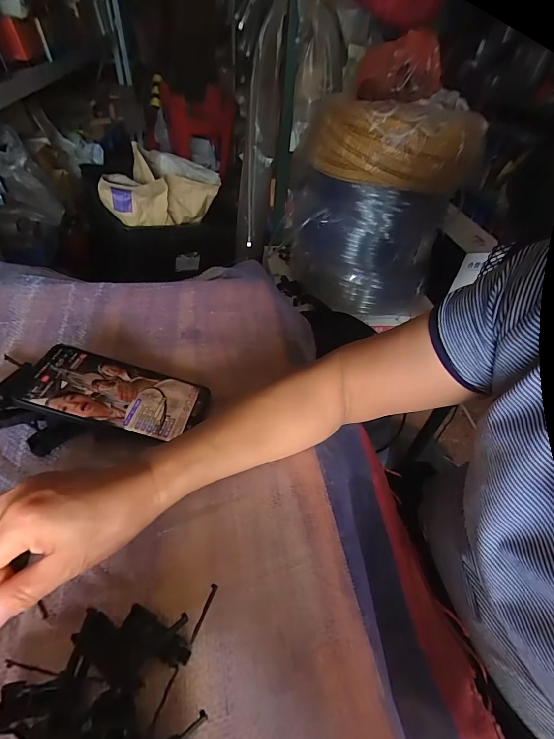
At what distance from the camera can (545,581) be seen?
0.216m

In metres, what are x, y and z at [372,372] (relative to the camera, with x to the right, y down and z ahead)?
(0.084, 0.002, 0.319)

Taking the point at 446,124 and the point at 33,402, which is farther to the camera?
the point at 446,124

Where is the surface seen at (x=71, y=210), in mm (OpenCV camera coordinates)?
(-701, -541, 1239)

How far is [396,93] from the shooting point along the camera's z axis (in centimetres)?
70.6

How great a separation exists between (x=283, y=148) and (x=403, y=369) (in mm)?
1036

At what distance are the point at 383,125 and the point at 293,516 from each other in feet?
2.330

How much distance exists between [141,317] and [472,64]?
7.556 ft

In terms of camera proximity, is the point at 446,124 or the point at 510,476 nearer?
the point at 510,476

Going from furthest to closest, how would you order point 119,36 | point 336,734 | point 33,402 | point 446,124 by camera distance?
1. point 119,36
2. point 446,124
3. point 33,402
4. point 336,734

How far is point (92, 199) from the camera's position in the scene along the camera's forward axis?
1.331 meters

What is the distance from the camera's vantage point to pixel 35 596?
215 mm

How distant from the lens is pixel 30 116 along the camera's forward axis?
110.8cm

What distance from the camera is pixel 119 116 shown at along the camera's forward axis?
190.2 centimetres

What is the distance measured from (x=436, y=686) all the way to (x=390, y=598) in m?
0.069

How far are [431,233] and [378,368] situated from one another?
2.253ft

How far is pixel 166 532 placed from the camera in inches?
11.28

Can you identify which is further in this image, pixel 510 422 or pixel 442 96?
pixel 442 96

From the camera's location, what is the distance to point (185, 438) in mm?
283

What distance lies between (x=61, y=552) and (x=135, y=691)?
0.099m

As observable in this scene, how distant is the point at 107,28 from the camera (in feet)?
5.458

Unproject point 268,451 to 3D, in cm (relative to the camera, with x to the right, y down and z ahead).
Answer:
(-0.7, 7.2, 31.8)

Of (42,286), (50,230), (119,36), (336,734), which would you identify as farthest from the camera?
(119,36)
